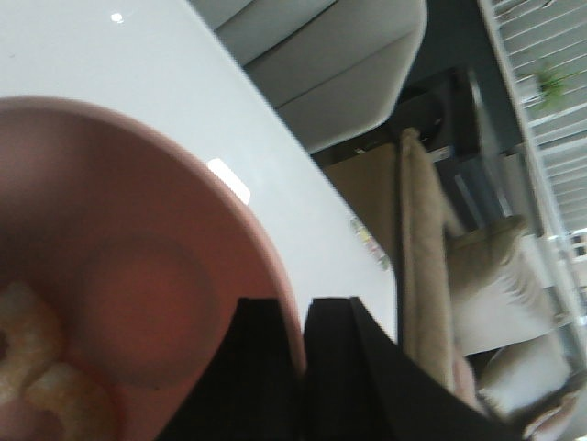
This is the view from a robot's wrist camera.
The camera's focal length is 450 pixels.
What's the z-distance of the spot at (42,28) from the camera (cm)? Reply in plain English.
The z-distance from the camera to the spot at (42,28) is 34.7 cm.
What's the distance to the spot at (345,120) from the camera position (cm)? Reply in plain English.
Measured from the camera, the spot at (345,120) is 100.6 cm away.
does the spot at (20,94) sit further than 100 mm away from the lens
yes
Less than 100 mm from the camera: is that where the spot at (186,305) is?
no
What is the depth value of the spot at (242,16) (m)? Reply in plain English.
In this image, the depth of the spot at (242,16) is roughly 0.917 m.
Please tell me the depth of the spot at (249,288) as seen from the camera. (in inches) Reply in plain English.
The camera is separated from the spot at (249,288) by 6.0 in.
